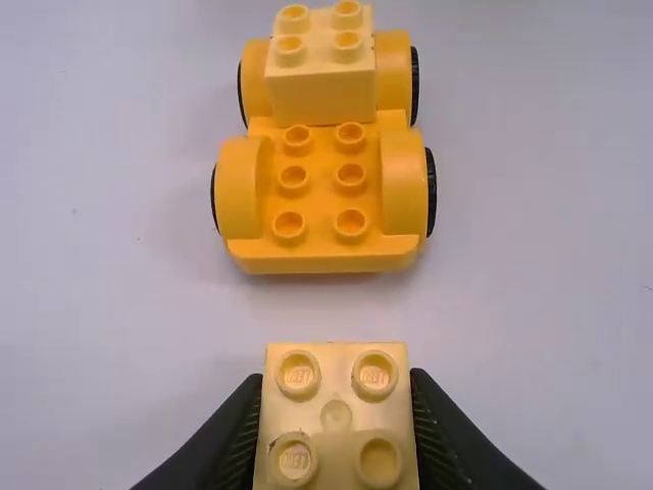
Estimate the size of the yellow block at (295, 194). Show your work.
Actual span ≈ 5.5 cm
Opposite edges: (214, 199), (426, 188)
Span in pixels = √((426 - 214)² + (199 - 188)²) = 212 px
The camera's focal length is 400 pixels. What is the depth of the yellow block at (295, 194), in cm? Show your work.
Distance from the camera = focal length · actual span / span in pixels = 400 · 5.5 / 212 = 10.4 cm
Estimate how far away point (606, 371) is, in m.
0.103
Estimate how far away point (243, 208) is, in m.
0.104
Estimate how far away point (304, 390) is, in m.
0.084
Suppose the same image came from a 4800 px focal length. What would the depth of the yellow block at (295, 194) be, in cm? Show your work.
Distance from the camera = focal length · actual span / span in pixels = 4800 · 5.5 / 212 = 124.5 cm
